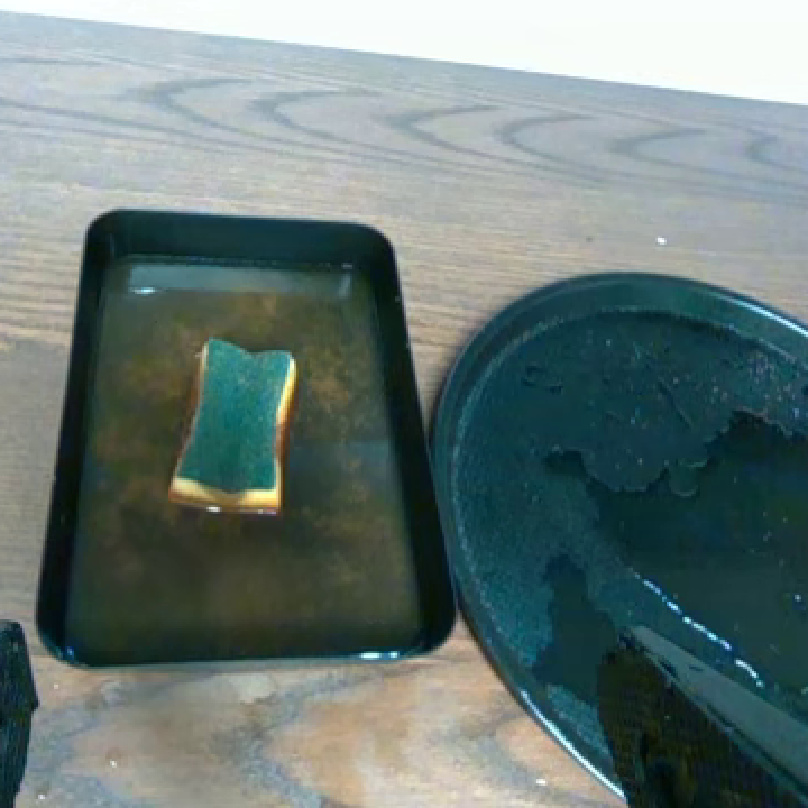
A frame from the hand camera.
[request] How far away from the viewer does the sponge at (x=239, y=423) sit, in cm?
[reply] ~38.4cm
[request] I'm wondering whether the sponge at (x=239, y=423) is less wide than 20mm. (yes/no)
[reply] no
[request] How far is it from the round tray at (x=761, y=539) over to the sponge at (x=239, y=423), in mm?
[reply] ~310mm
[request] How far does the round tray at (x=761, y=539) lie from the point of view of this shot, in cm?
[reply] ~42.1cm
